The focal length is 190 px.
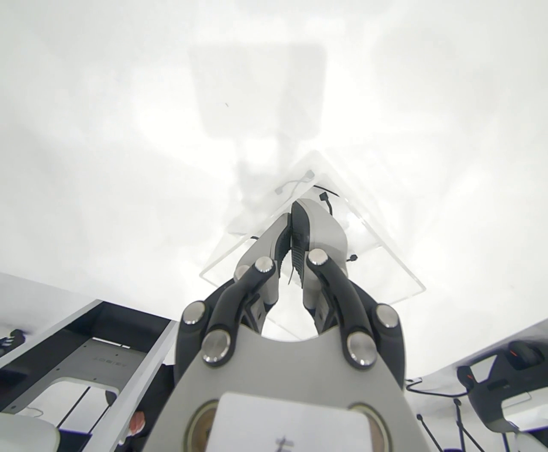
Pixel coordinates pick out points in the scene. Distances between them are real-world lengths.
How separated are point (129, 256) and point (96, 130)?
0.108 m

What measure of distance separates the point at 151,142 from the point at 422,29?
0.505 ft

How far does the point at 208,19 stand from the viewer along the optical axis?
0.088 meters

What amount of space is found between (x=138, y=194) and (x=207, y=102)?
87 millimetres

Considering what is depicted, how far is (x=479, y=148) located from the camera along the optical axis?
0.110 meters

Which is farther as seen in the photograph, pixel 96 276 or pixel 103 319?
pixel 103 319

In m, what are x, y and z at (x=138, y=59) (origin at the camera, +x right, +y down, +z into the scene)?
(-0.077, -0.077, 0.097)

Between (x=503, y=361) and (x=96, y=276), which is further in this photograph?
(x=503, y=361)

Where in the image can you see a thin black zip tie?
(293,269)

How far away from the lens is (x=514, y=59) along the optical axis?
8.8cm

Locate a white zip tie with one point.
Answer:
(295, 184)

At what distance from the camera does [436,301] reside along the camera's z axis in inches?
7.15

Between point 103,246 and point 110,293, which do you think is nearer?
point 103,246

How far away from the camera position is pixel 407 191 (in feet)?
0.413

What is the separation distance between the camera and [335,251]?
9.7cm

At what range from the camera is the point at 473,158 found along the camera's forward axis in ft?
0.370

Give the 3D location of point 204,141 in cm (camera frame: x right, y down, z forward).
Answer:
(-5.3, -4.3, 11.6)

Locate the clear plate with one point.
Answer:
(381,269)

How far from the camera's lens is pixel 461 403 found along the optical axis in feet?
6.160

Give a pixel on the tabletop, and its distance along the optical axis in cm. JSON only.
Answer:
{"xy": [127, 163], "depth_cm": 12.6}

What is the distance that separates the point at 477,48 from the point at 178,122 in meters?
0.155
